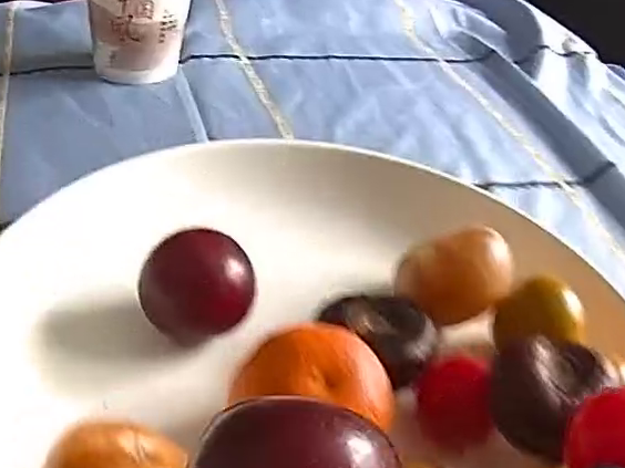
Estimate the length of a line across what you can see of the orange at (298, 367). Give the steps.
Actual span ≈ 4.1 cm
Opposite edges: (248, 359), (390, 382)
Span in pixels = √((390 - 248)² + (382 - 359)²) = 144 px
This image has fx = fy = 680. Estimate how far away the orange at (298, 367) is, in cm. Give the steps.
Depth = focal length × actual span / span in pixels = 680 × 4.1 / 144 = 19.4 cm
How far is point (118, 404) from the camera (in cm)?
21.7
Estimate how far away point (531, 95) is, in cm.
44.7
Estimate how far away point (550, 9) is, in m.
1.276
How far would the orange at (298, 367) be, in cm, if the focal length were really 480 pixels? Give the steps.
Depth = focal length × actual span / span in pixels = 480 × 4.1 / 144 = 13.7 cm
